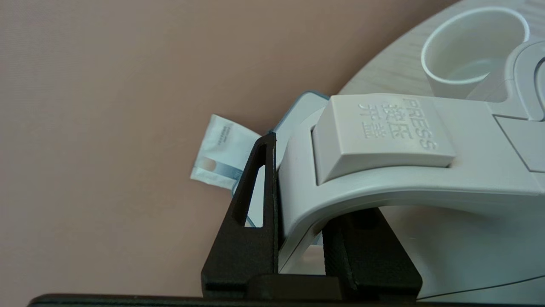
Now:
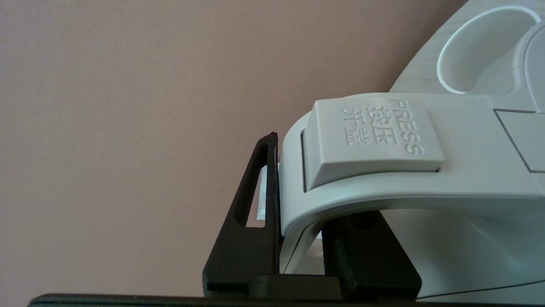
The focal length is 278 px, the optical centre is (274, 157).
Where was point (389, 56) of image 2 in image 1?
[360, 43]
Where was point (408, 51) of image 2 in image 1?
[377, 44]
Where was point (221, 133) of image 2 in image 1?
[172, 67]
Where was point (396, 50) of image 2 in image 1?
[368, 39]
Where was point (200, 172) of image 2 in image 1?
[135, 108]
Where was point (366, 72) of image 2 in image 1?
[336, 52]
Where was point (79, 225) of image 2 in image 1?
out of view
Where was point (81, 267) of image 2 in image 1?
out of view
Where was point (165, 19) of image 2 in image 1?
out of view
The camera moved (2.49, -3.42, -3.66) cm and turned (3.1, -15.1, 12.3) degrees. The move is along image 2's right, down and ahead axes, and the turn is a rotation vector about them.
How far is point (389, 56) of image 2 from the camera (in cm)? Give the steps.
Same point in image 1: (360, 43)
Lens distortion: small
With the camera's turn undone = (360, 43) rotated by (-3.1, 15.1, -12.3) degrees = (417, 23)
Parallax in y = 23 - 56 = -33 px
Pixels from centre = 23 - 157 = -134 px
Depth = (focal length × move down - pixels from centre × move ahead) / parallax = (278 × (-3.42) - (-134) × (-3.66)) / (-33) = (-950.76 - 490.44) / (-33) = -1441.2 / (-33) = 43.7 cm
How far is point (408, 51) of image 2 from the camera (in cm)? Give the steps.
Same point in image 1: (377, 44)
Lens distortion: small
With the camera's turn undone = (377, 44) rotated by (-3.1, 15.1, -12.3) degrees = (437, 18)
Parallax in y = 18 - 51 = -33 px
Pixels from centre = 18 - 157 = -139 px
Depth = (focal length × move down - pixels from centre × move ahead) / parallax = (278 × (-3.42) - (-139) × (-3.66)) / (-33) = (-950.76 - 508.74) / (-33) = -1459.5 / (-33) = 44.2 cm
